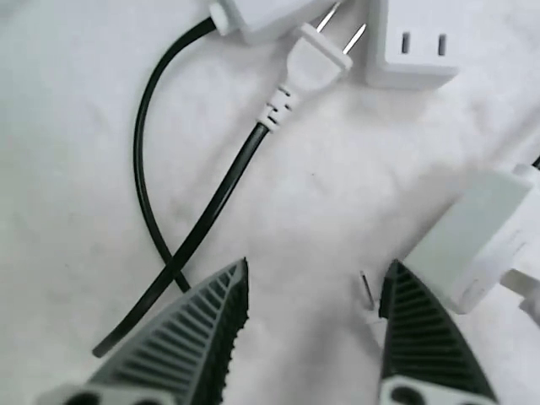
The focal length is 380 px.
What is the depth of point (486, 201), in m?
0.128
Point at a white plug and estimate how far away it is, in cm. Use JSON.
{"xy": [413, 45], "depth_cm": 11.9}
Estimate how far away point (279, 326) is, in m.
0.144
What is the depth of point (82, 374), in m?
0.151
